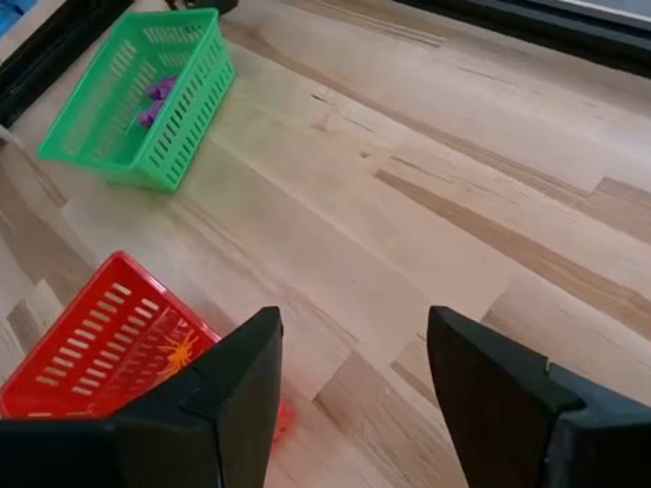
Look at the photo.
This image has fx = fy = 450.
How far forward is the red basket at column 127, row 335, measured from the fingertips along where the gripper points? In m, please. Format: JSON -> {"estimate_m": 0.162}
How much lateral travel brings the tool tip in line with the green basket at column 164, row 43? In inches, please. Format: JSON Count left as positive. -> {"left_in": 5.9}
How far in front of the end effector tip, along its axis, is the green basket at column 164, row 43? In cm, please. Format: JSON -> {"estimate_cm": 33.9}
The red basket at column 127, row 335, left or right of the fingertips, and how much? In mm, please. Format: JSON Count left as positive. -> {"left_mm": 139}
